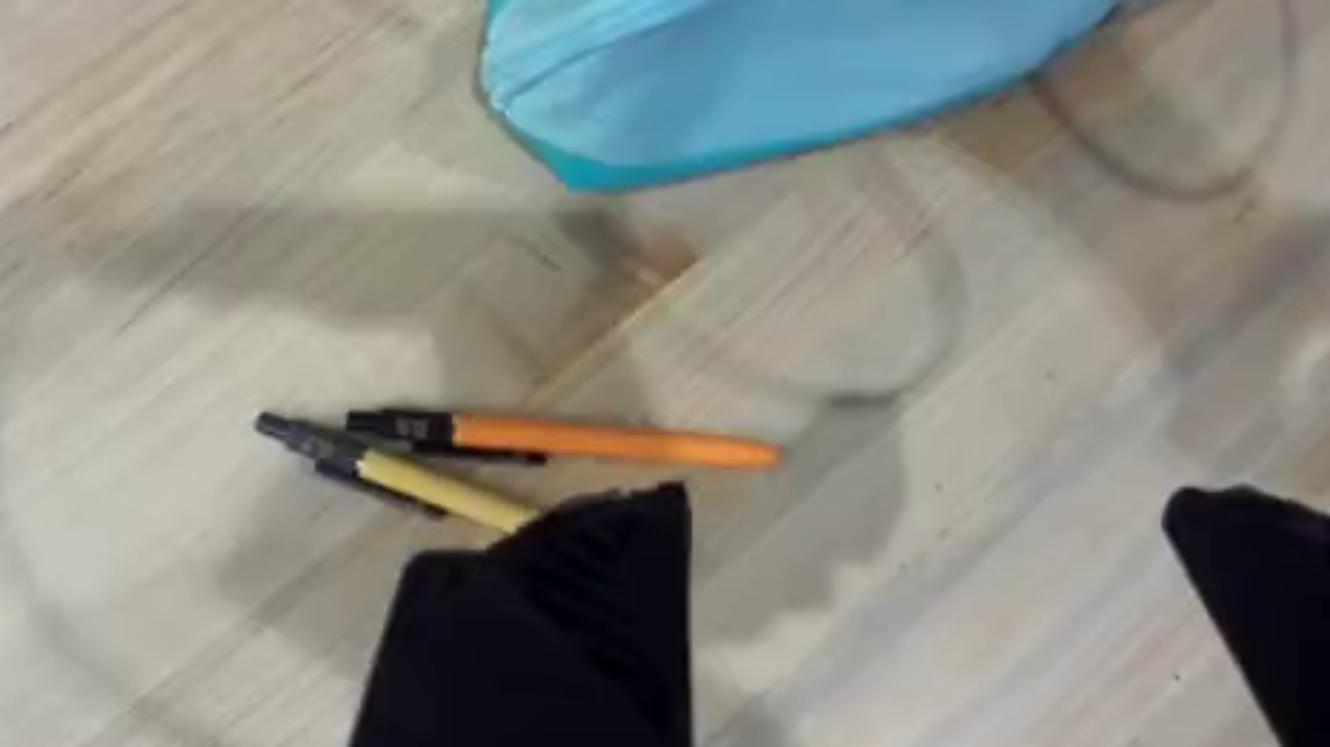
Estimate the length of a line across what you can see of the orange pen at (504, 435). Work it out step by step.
Real size ≈ 14.4 cm
Edges: (346, 427), (778, 451)
Size in the image = √((778 − 346)² + (451 − 427)²) = 433 px
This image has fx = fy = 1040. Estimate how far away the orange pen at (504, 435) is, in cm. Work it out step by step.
Depth = focal length × real size ÷ size in the image = 1040 × 14.4 ÷ 433 = 34.6 cm
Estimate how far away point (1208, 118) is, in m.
0.411
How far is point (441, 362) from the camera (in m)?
0.341
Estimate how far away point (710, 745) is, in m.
0.376
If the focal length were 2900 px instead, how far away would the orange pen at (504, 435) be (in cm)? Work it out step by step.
Depth = focal length × real size ÷ size in the image = 2900 × 14.4 ÷ 433 = 96.4 cm
